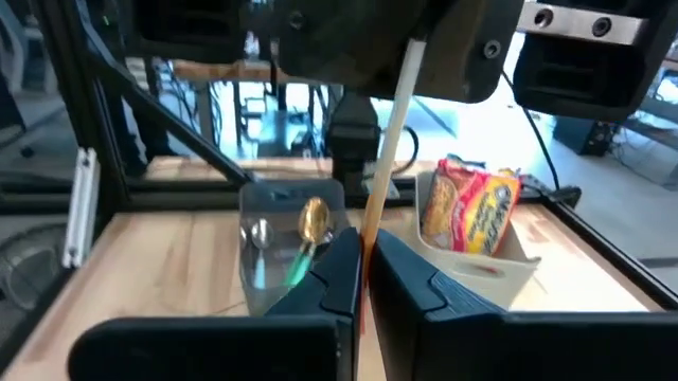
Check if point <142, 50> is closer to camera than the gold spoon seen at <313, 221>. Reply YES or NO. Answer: YES
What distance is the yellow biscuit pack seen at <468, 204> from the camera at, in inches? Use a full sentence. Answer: Measured from the camera, the yellow biscuit pack seen at <468, 204> is 18.0 in away.
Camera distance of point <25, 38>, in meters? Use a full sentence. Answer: Point <25, 38> sits 2.174 m from the camera.
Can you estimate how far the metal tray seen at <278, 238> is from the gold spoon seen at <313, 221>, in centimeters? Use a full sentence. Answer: The gold spoon seen at <313, 221> and the metal tray seen at <278, 238> sit about 6.4 cm from each other.
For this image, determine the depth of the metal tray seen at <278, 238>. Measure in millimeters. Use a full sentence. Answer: The metal tray seen at <278, 238> appears at a camera distance of 490 mm.
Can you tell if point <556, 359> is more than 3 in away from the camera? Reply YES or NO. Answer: NO
